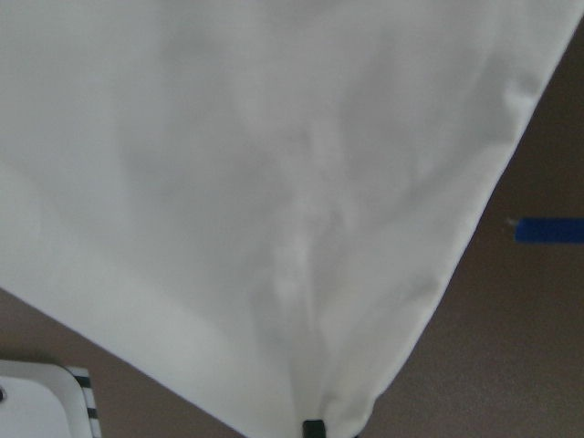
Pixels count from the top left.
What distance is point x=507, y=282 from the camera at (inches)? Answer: Close to 7.0 inches.
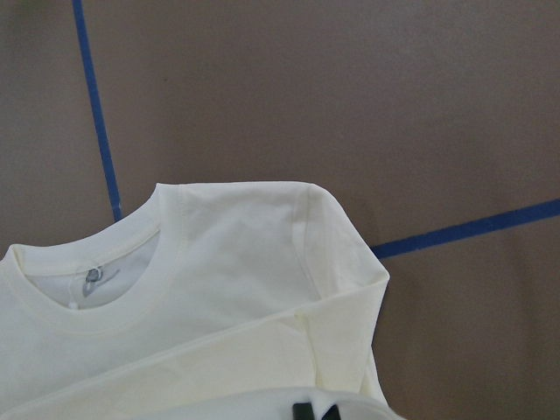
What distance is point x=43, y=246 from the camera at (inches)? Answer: Close to 15.0 inches.
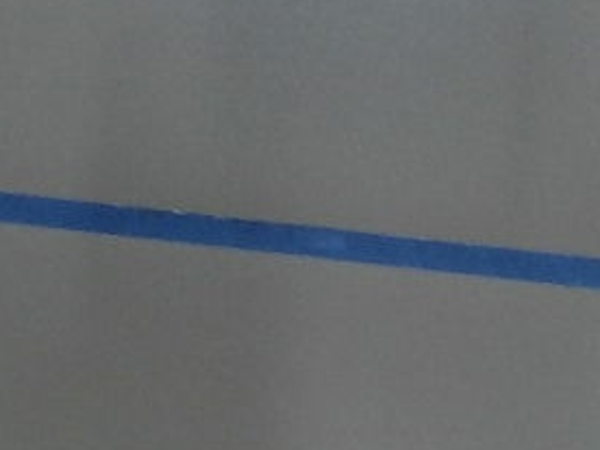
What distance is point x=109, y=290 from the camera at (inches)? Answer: Close to 12.7 inches.
